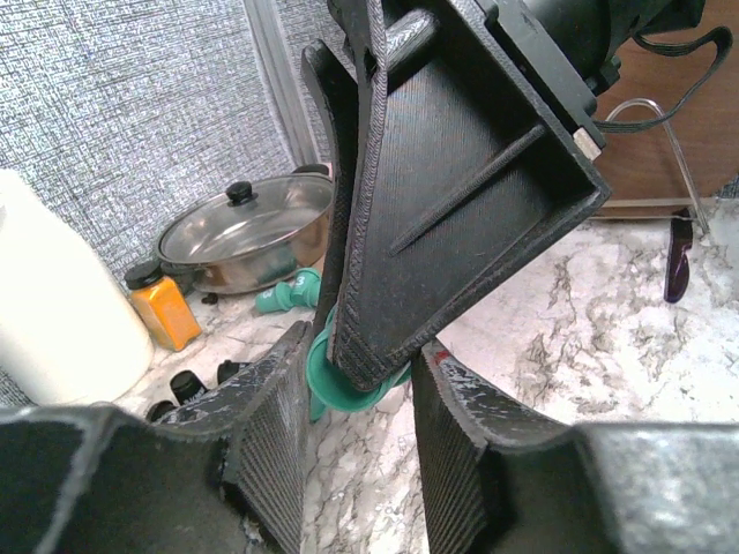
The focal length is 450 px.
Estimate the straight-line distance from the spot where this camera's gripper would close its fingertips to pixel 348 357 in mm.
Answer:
31

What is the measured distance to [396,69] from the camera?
115 millimetres

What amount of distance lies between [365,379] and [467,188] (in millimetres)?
57

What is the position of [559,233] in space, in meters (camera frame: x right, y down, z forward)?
(0.050, -0.012, 0.119)

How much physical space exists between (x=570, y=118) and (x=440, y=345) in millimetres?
73

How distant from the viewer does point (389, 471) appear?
13.81 inches

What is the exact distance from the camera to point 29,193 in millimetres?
433

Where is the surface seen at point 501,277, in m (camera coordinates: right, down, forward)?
(0.036, 0.000, 0.121)

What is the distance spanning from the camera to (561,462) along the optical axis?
1.58 inches

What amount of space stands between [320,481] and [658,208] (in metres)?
0.482

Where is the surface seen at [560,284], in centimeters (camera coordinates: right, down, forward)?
(20.9, 0.6, 49.2)

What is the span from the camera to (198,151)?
0.746m

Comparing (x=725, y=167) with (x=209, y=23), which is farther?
(x=209, y=23)

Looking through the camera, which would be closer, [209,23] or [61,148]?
[61,148]

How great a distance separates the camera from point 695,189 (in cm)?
49.1

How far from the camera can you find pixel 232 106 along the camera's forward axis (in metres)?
0.796

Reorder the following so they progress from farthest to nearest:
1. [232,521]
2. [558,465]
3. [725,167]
1. [725,167]
2. [232,521]
3. [558,465]

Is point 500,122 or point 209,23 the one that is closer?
point 500,122

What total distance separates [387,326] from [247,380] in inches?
1.59

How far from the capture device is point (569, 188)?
0.118 m

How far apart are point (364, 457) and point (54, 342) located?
0.329m

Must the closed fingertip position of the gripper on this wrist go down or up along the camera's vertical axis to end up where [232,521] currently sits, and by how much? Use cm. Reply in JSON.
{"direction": "down", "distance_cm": 1.8}

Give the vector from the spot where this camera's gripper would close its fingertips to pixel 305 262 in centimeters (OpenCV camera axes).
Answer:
(-8.0, -4.0, 46.7)

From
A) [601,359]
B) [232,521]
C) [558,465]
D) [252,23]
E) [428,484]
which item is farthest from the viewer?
[252,23]

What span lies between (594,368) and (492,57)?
0.348 metres

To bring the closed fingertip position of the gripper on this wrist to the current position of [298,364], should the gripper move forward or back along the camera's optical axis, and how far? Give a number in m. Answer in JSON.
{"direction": "back", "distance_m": 0.038}

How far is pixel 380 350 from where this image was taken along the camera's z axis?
0.120 m
